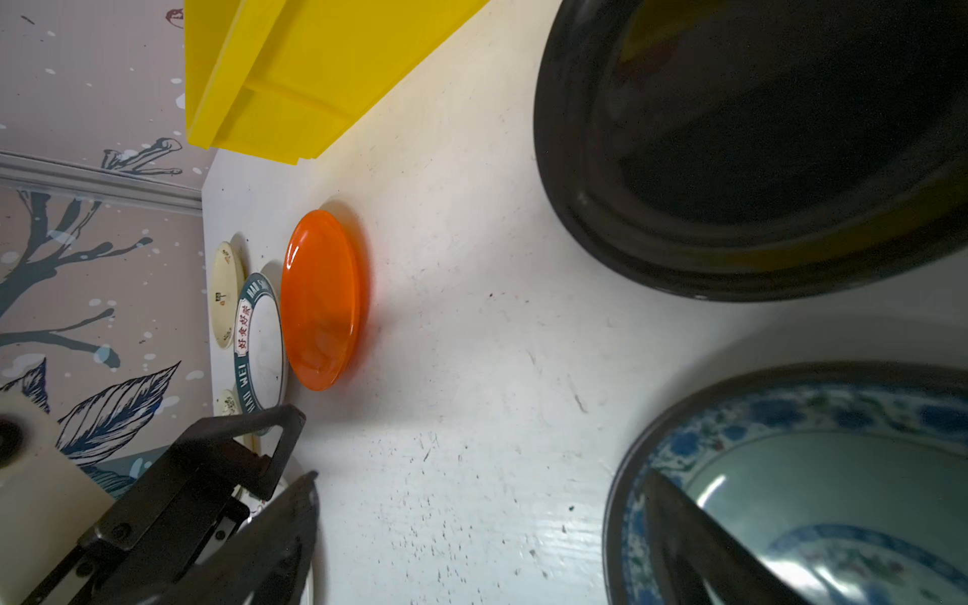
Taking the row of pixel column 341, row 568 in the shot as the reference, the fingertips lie above it.
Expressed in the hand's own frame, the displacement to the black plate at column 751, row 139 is 3.6 inches to the right, 3.2 inches up and 2.6 inches forward.
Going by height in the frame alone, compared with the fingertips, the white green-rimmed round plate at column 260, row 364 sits higher.
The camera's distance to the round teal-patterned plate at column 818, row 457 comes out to 4.2 inches.
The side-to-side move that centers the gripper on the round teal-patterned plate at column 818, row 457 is 4.2 inches to the right.
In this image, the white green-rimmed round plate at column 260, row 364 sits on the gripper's left.
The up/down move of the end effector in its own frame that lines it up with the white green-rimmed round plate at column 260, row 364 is 7.0 inches down.
